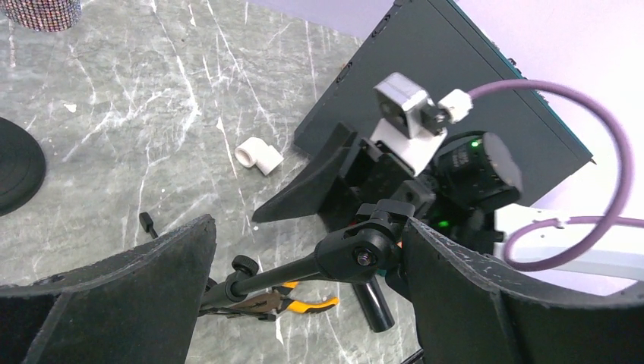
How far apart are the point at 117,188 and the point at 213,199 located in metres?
0.110

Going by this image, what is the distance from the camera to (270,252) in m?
0.452

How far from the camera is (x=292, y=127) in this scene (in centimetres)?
57.5

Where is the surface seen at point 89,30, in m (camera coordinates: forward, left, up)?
(0.423, 0.302, 0.201)

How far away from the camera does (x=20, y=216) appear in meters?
0.307

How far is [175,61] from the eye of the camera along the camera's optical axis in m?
0.482

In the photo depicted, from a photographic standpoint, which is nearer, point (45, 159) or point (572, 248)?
point (572, 248)

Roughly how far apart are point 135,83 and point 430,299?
462 mm

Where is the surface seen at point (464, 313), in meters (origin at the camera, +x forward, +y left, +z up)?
(0.084, -0.037, -0.033)

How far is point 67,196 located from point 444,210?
1.269ft

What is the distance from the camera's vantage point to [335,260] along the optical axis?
6.59 inches

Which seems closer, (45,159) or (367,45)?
(45,159)

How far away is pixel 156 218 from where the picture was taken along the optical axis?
0.380 meters

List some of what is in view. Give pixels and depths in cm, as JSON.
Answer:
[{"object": "white pipe elbow", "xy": [258, 157], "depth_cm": 47.1}]

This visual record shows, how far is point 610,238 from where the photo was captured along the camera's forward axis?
30.1cm

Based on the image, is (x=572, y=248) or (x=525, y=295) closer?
(x=525, y=295)

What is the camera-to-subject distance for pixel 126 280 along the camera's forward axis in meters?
0.081
